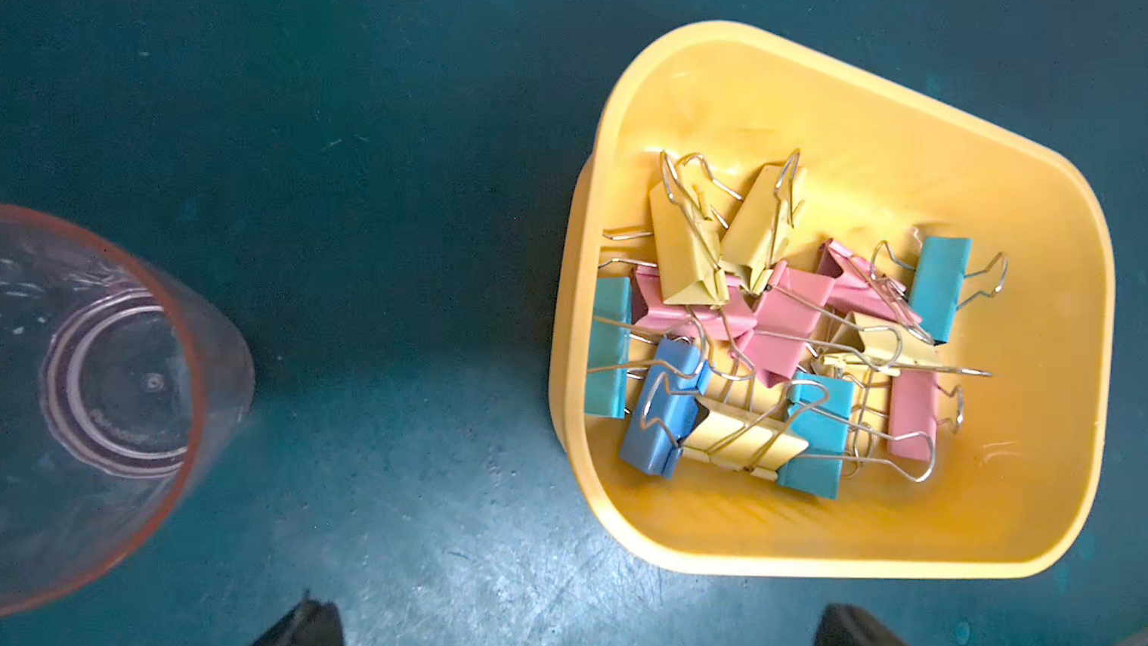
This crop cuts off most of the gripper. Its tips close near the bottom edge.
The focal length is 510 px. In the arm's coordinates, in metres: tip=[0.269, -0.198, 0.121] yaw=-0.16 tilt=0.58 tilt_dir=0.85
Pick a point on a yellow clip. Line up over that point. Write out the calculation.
Yellow clip: at (756, 242)
Where the gripper would land: (486, 487)
Gap right in the picture ~ 0.108 m
Gap up in the picture ~ 0.092 m
Picture right, in the arm's axes = (cos(yaw), sin(yaw)) = (cos(-0.16), sin(-0.16)) = (0.987, -0.159)
Picture up, in the arm's axes = (-sin(yaw), cos(yaw)) = (0.159, 0.987)
Move = gap right * picture right + gap up * picture up = 0.108 * (0.987, -0.159) + 0.092 * (0.159, 0.987) = (0.121, 0.074) m
Target = tip + move = (0.269, -0.198) + (0.121, 0.074) = (0.390, -0.124) m
Length of the move = sqrt(0.121**2 + 0.074**2) = 0.142 m
Lined up before moving (within 0.02 m)? 0.142 >= 0.02, so no
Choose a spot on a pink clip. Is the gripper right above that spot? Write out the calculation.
Pink clip: at (781, 315)
Where the gripper would land: (486, 487)
Gap right in the picture ~ 0.123 m
Gap up in the picture ~ 0.064 m
Picture right, in the arm's axes = (cos(yaw), sin(yaw)) = (cos(-0.16), sin(-0.16)) = (0.987, -0.159)
Picture up, in the arm's axes = (-sin(yaw), cos(yaw)) = (0.159, 0.987)
Move = gap right * picture right + gap up * picture up = 0.123 * (0.987, -0.159) + 0.064 * (0.159, 0.987) = (0.132, 0.044) m
Target = tip + move = (0.269, -0.198) + (0.132, 0.044) = (0.401, -0.154) m
Length of the move = sqrt(0.132**2 + 0.044**2) = 0.139 m
Lined up (within 0.02 m)? 0.139 >= 0.02, so no
